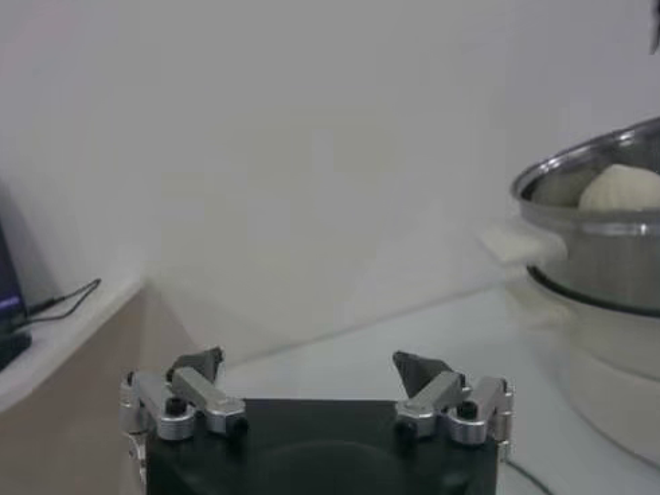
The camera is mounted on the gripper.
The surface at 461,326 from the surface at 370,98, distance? That's roughly 350 millimeters.
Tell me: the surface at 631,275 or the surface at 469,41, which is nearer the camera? That would be the surface at 631,275.
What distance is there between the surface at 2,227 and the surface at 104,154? It's about 204 millimeters.
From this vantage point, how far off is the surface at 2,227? Estimated at 653 millimeters.
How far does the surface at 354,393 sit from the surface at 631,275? The distance is about 360 millimeters.
